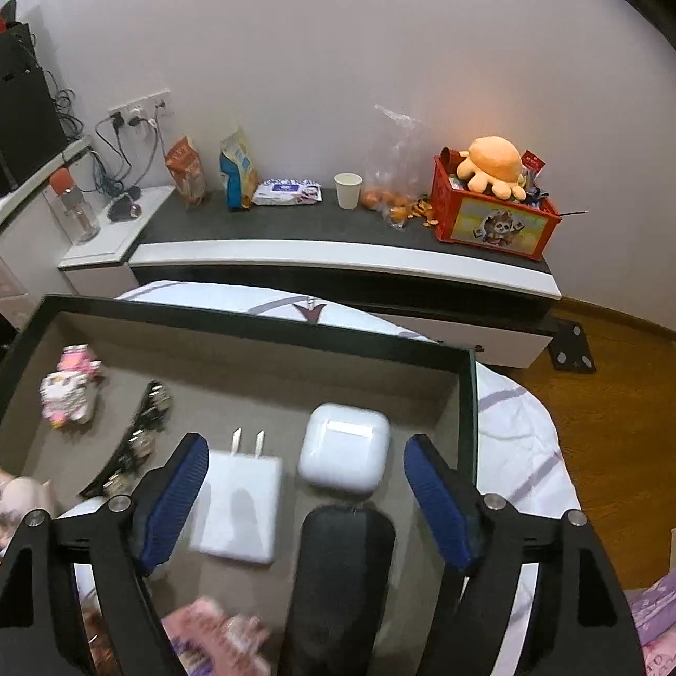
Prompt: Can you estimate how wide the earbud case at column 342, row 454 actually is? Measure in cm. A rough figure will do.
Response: Approximately 4 cm

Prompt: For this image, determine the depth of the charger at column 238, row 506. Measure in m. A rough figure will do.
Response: Approximately 0.13 m

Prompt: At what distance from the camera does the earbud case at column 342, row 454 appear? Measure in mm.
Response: Approximately 148 mm

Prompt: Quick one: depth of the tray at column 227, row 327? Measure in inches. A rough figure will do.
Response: Approximately 6 in

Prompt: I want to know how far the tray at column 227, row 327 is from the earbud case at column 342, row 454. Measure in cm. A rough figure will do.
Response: Approximately 9 cm

